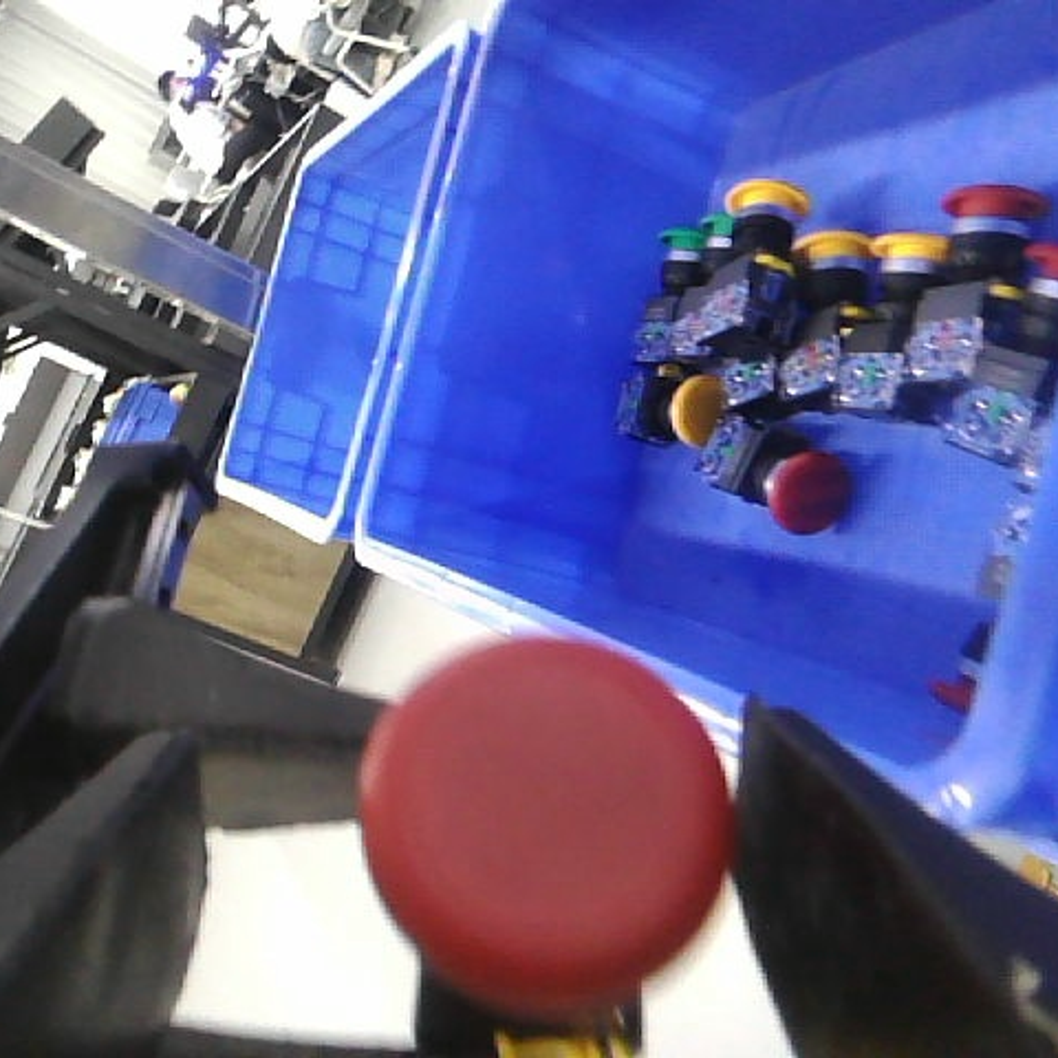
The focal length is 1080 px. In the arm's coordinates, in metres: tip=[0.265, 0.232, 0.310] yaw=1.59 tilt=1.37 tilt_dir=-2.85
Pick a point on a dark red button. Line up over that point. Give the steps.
Dark red button: pixel (812, 483)
Spot straight below the gripper: (473, 802)
Gap right in the image ≈ -0.075 m, ignoring height (the point only appears right of the landing spot because of the viewpoint)
Gap up in the image ≈ 0.307 m
Image right, in the arm's axes = (cos(yaw), sin(yaw)) = (cos(1.59), sin(1.59)) = (-0.019, 1.000)
Image up, in the arm's axes = (-sin(yaw), cos(yaw)) = (-1.000, -0.019)
Move = gap right * image right + gap up * image up = -0.075 * (-0.019, 1.000) + 0.307 * (-1.000, -0.019) = (-0.306, -0.081) m
New position = tip + move = (0.265, 0.232) + (-0.306, -0.081) = (-0.041, 0.151) m
Length of the move = sqrt((-0.306)^2 + (-0.081)^2) = 0.317 m
Lined up to begin with (within 0.02 m)? 0.317 >= 0.02, so no
